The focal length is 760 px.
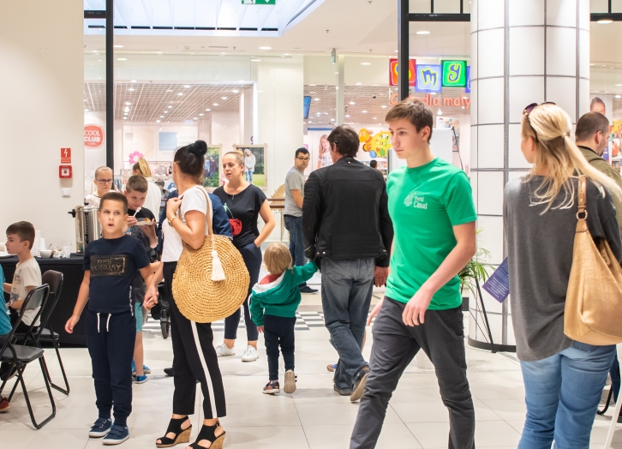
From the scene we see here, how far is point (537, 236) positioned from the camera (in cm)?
244

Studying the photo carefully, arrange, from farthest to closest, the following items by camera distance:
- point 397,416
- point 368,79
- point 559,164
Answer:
1. point 368,79
2. point 397,416
3. point 559,164

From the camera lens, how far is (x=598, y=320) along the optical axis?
7.46 feet

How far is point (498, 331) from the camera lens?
6.17 meters

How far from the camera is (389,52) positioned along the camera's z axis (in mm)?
16136

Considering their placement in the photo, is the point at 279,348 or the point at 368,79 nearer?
the point at 279,348

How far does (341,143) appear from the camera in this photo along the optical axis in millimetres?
4557

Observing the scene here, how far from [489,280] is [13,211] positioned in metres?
5.36

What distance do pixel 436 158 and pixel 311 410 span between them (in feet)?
6.86

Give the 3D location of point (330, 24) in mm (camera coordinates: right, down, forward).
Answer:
(327, -3376, 12926)

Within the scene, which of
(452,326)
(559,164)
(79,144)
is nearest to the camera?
(559,164)

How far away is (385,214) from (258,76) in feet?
40.2

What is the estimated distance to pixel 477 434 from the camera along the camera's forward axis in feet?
13.3

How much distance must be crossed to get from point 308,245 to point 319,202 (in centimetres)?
29

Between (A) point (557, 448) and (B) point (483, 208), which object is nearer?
(A) point (557, 448)

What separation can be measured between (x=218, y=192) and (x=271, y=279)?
1192mm

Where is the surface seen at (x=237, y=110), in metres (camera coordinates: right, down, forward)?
(-1.77, -2.74, 18.44)

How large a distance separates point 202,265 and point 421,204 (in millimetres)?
1229

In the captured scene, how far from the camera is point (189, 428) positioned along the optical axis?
392 centimetres

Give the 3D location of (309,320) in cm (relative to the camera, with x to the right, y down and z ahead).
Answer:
(-1, 99, 775)

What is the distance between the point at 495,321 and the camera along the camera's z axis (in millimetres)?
6173

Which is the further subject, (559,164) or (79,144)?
(79,144)

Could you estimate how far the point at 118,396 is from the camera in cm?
393
